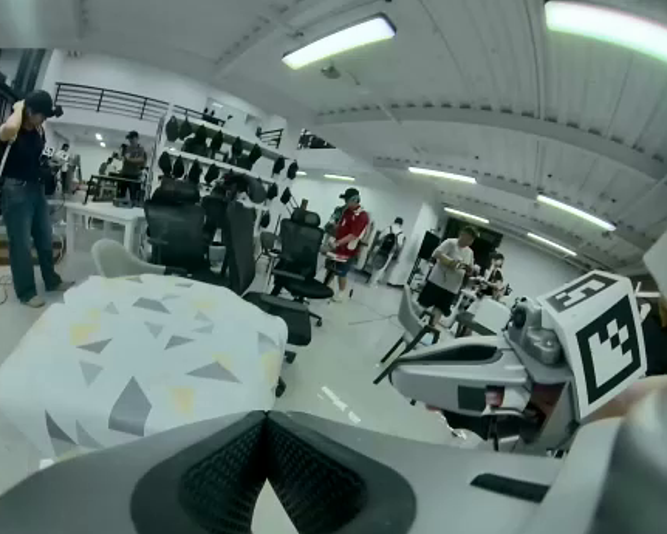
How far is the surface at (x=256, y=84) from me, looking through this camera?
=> 313.6 cm
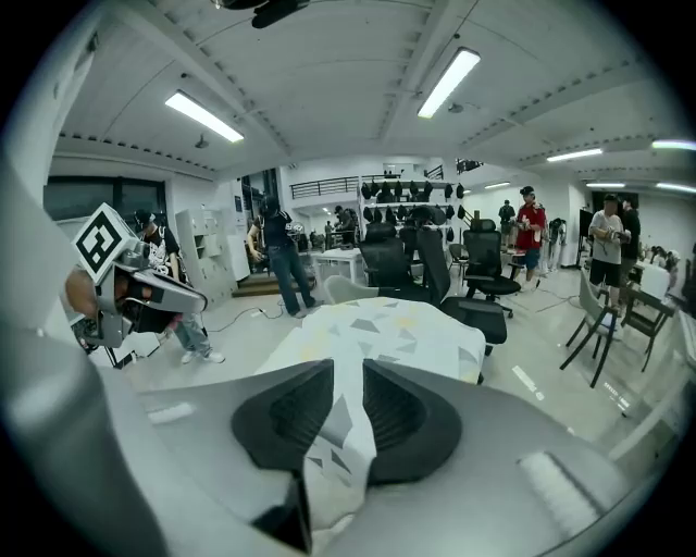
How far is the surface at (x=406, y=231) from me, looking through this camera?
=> 246.4 cm
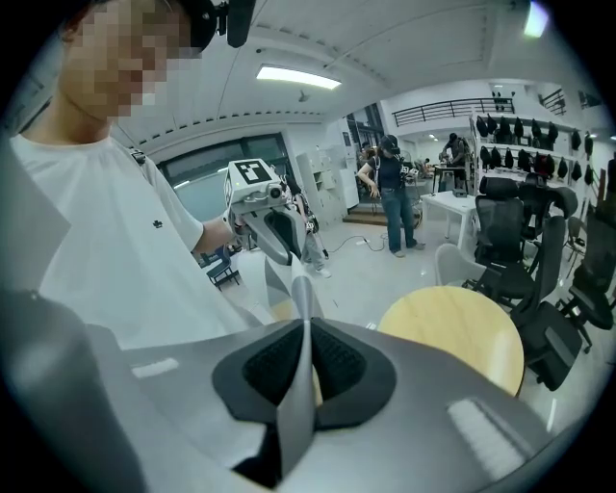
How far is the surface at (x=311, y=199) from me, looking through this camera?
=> 336.7 cm
